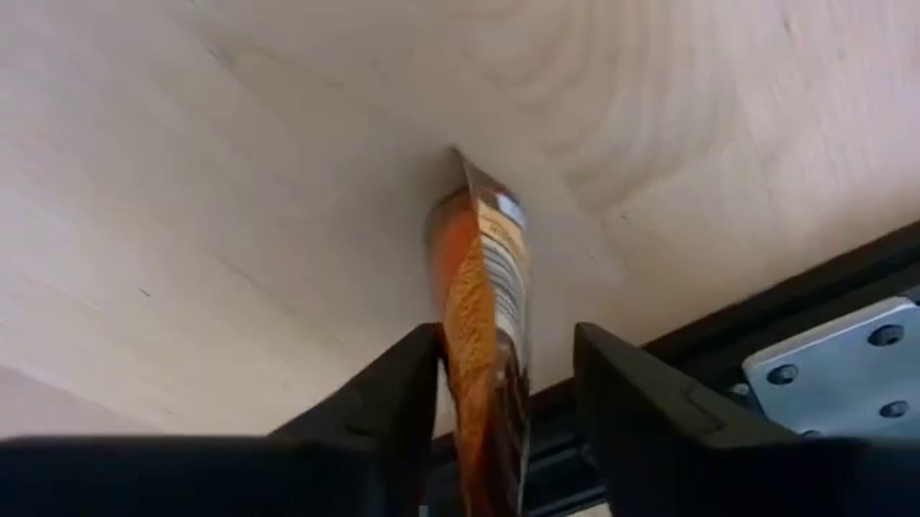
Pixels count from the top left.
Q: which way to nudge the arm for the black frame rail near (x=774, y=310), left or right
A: I'd say right.
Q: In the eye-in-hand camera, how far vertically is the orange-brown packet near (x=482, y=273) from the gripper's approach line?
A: A correction of 20 millimetres up.
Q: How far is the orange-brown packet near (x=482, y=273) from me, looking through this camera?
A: Maybe 95 millimetres.
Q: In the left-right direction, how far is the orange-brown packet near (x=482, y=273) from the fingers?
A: Looks like 6 millimetres left.
